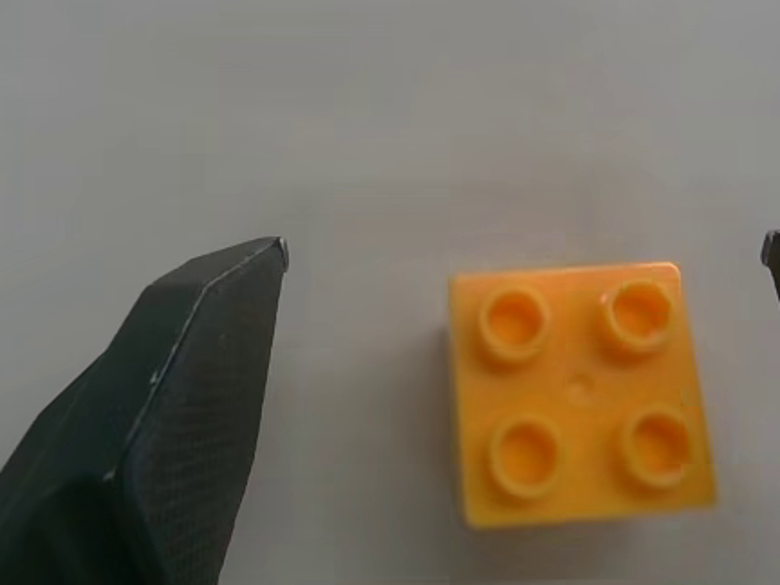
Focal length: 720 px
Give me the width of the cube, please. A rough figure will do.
3 cm
